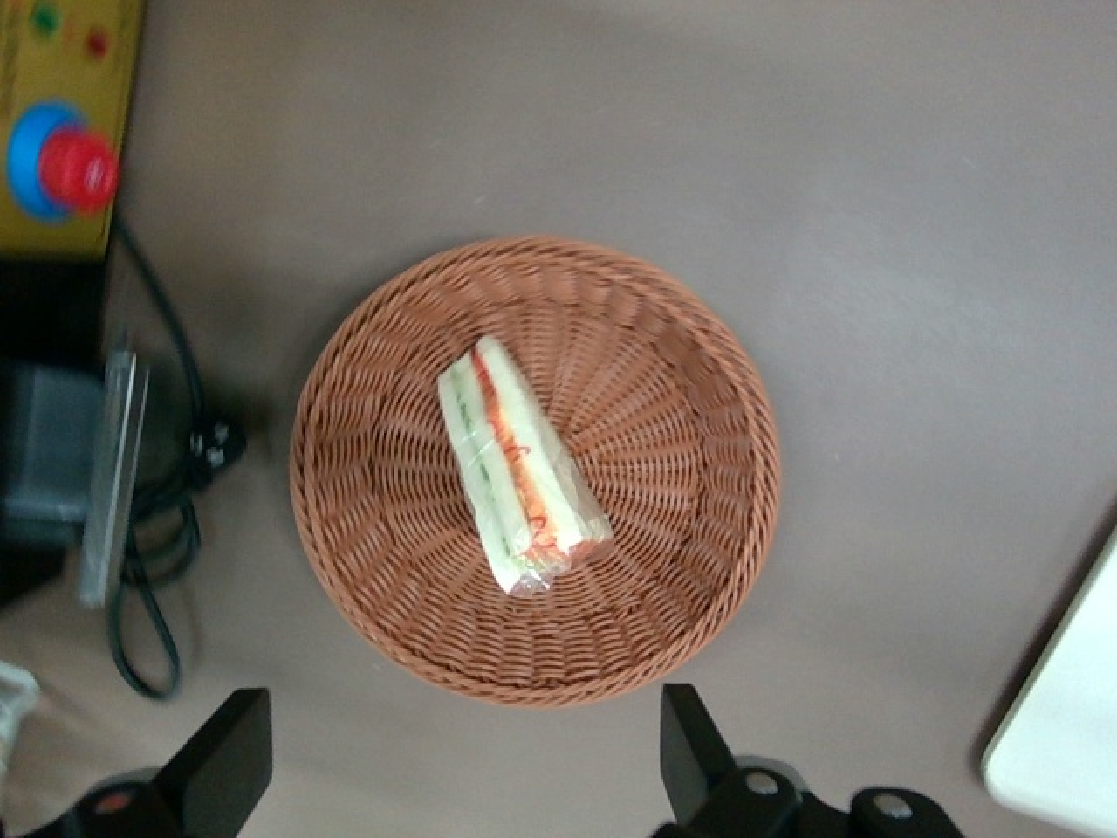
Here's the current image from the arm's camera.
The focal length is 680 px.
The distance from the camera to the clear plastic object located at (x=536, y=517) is 34.3 centimetres.
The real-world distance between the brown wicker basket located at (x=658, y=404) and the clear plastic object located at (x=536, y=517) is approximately 13.4 centimetres.
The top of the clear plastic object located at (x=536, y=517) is 13.0 centimetres above the work surface.
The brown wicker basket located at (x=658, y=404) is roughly 29.1 centimetres across.
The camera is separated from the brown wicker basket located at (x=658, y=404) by 43.6 centimetres.
